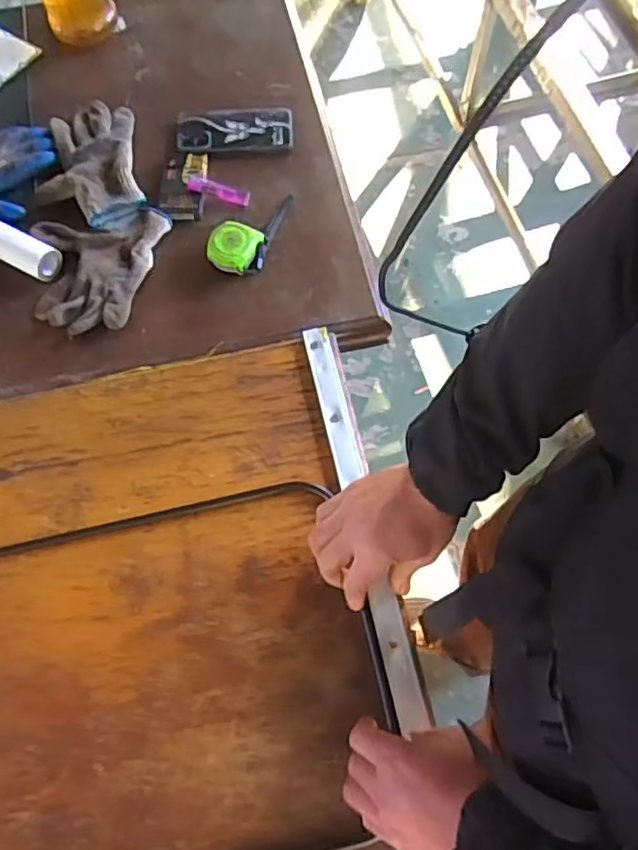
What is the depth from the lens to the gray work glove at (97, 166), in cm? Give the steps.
Edges: (94, 100), (94, 229)
True span across the line of sight ≈ 16.9 cm
Span in pixels = 229 − 100 = 129 px
Focal length ≈ 640 px
Distance from the camera = focal length × true span / span in pixels = 640 × 16.9 / 129 = 83.8 cm
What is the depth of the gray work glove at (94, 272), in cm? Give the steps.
Edges: (30, 230), (170, 230)
True span across the line of sight ≈ 16.9 cm
Span in pixels = 170 − 30 = 140 px
Distance from the camera = focal length × true span / span in pixels = 640 × 16.9 / 140 = 77.3 cm
